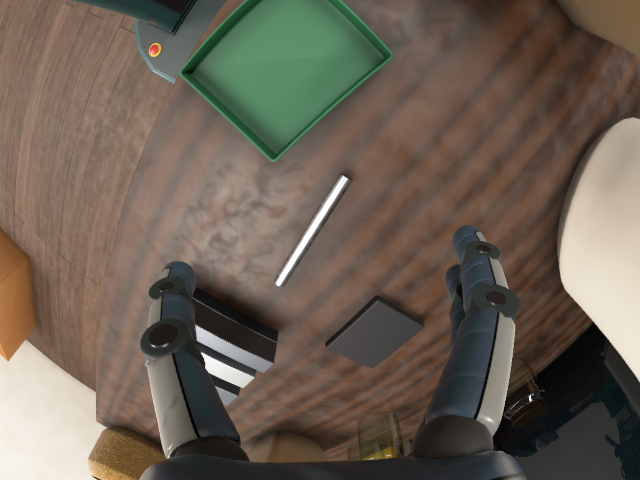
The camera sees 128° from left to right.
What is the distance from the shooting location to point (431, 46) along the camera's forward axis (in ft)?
0.78

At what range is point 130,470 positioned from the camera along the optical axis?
54.5 centimetres

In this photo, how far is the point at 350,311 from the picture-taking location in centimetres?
39.6

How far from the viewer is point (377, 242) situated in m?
0.34

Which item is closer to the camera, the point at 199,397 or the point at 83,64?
the point at 199,397

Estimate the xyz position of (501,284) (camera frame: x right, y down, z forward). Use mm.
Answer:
(54, 13, 73)

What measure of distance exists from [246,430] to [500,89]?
0.84 meters

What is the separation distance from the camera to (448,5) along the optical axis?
211mm

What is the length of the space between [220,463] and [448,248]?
0.36 m

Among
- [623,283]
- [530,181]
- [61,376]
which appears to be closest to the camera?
[623,283]

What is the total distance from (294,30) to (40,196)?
186.3cm

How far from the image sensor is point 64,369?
1.98 meters

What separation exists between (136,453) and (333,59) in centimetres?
112.7

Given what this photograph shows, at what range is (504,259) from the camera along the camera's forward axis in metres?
0.36

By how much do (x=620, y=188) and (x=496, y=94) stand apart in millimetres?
194

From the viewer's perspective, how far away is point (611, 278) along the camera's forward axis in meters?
0.21

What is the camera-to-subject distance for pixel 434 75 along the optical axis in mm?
251

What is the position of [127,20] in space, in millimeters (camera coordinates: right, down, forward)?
(-815, -930, 757)

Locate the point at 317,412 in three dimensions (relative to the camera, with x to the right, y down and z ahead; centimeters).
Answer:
(-0.5, 37.0, 53.7)

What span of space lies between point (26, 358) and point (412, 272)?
3748 mm

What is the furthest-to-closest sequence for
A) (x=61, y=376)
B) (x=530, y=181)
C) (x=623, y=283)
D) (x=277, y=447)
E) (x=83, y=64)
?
(x=61, y=376) → (x=83, y=64) → (x=277, y=447) → (x=530, y=181) → (x=623, y=283)

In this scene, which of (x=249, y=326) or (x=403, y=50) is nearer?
(x=403, y=50)
